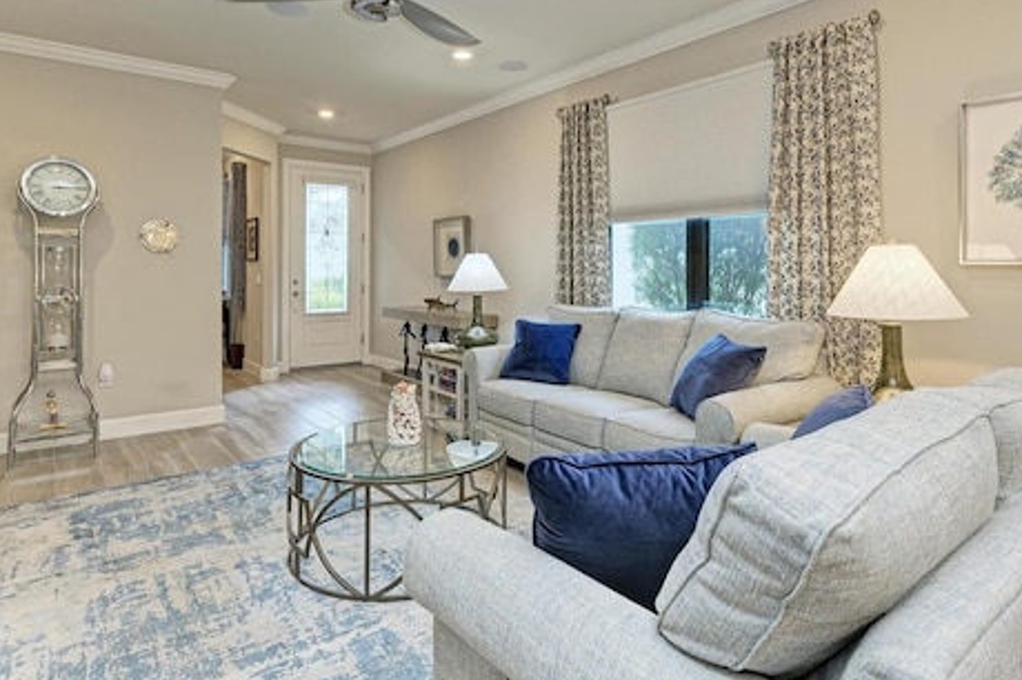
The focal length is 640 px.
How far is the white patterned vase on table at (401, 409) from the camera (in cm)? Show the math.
Endpoints: (404, 380), (404, 446)
Real size: about 29.6 cm
Apparent size = 446 - 380 = 66 px
Distance = focal length * real size / apparent size = 640 * 29.6 / 66 = 287.0 cm
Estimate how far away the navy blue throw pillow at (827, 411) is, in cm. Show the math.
Endpoints: (791, 435), (873, 400)
Real size: about 24.4 cm
Apparent size = sqrt((873 - 791)^2 + (435 - 400)^2) = 89 px
Distance = focal length * real size / apparent size = 640 * 24.4 / 89 = 175.5 cm
